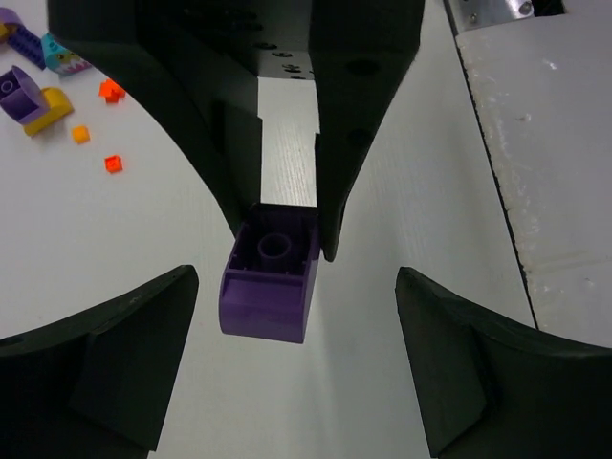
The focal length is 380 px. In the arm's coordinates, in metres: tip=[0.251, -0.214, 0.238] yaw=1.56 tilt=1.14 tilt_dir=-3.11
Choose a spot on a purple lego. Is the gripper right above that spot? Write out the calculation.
Purple lego: at (271, 272)
Spot straight below the gripper: (293, 275)
Offset right in the image ≈ -0.008 m
Offset up in the image ≈ 0.001 m
Image right, in the arm's axes = (cos(yaw), sin(yaw)) = (cos(1.56), sin(1.56)) = (0.011, 1.000)
Image up, in the arm's axes = (-sin(yaw), cos(yaw)) = (-1.000, 0.011)
Move = offset right × image right + offset up × image up = -0.008 × (0.011, 1.000) + 0.001 × (-1.000, 0.011) = (-0.001, -0.008) m
Target = tip + move = (0.251, -0.214) + (-0.001, -0.008) = (0.250, -0.222) m
Distance to move = √((-0.001)² + (-0.008)²) = 0.008 m
Lined up (within 0.02 m)? 0.008 < 0.02, so yes
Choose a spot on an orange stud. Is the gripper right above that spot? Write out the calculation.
Orange stud: at (113, 163)
Spot straight below the gripper: (293, 275)
Offset right in the image ≈ -0.245 m
Offset up in the image ≈ 0.168 m
Image right, in the arm's axes = (cos(yaw), sin(yaw)) = (cos(1.56), sin(1.56)) = (0.011, 1.000)
Image up, in the arm's axes = (-sin(yaw), cos(yaw)) = (-1.000, 0.011)
Move = offset right × image right + offset up × image up = -0.245 × (0.011, 1.000) + 0.168 × (-1.000, 0.011) = (-0.171, -0.243) m
Target = tip + move = (0.251, -0.214) + (-0.171, -0.243) = (0.080, -0.457) m
Distance to move = √((-0.171)² + (-0.243)²) = 0.297 m
Lined up (within 0.02 m)? 0.297 ≥ 0.02, so no
